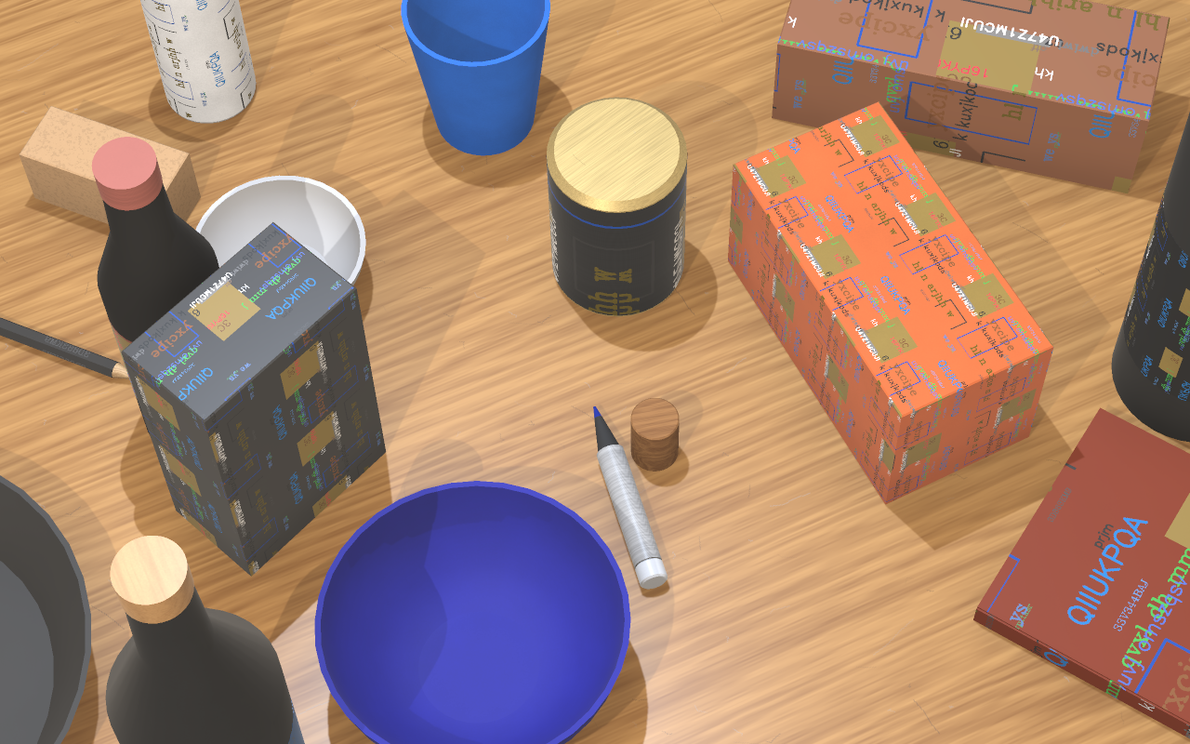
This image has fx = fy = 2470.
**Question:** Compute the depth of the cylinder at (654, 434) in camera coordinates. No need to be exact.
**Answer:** Its depth is about 1.3m.

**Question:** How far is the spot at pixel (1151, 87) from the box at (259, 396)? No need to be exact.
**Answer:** roughly 0.5m

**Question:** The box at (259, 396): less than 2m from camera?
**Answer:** yes

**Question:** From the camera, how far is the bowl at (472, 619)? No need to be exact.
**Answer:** Roughly 1.3m from the viewpoint.

